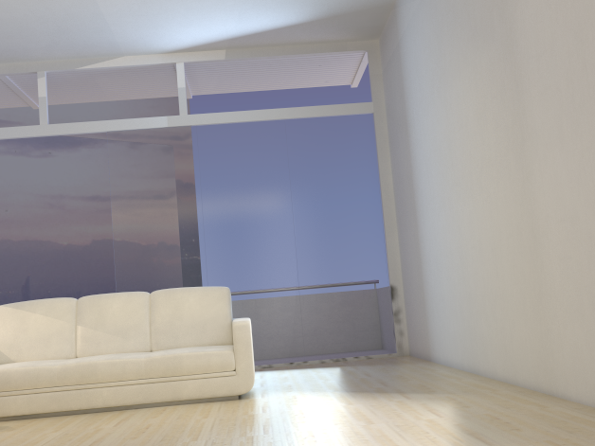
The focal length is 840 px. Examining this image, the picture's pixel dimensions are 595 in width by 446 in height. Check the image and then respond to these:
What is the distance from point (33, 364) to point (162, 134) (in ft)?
12.9

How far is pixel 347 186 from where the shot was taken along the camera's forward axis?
371 inches

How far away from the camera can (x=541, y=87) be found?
14.8ft

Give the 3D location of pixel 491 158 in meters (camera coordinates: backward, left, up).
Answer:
(-5.55, -1.28, 0.43)

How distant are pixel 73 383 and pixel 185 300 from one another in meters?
1.13

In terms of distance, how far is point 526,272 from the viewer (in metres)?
5.02

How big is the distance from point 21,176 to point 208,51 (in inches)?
243

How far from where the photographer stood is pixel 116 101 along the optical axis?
16273mm

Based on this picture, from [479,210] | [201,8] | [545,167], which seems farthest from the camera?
[201,8]

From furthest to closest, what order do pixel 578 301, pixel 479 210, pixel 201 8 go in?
1. pixel 201 8
2. pixel 479 210
3. pixel 578 301

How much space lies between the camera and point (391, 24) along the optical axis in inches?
342

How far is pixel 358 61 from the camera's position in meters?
10.1

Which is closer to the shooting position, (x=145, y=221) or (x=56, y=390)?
(x=56, y=390)

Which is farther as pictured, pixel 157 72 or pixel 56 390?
pixel 157 72

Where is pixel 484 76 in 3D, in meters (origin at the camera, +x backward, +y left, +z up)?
(-5.55, -1.24, 0.97)

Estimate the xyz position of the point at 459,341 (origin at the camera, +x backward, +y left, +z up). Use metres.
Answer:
(-6.86, -1.32, -0.97)

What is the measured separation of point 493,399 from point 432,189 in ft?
9.48

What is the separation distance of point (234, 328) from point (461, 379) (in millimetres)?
1694

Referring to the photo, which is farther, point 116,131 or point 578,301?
point 116,131

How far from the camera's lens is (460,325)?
675 cm

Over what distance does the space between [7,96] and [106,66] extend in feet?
5.59

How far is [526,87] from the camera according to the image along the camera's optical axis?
4757 millimetres

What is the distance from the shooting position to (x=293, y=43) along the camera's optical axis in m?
9.45
